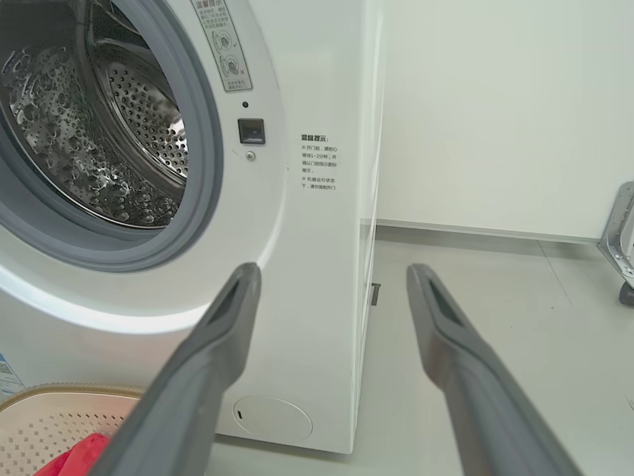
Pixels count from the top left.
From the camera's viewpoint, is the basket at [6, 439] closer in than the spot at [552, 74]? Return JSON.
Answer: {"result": true}
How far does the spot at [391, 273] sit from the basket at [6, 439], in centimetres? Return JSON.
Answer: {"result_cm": 74.5}
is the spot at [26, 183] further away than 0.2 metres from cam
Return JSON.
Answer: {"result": true}
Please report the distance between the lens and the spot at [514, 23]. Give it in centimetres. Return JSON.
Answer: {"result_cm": 70.8}
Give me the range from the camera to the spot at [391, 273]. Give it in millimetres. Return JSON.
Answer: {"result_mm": 906}
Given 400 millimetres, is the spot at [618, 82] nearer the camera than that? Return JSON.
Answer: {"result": false}
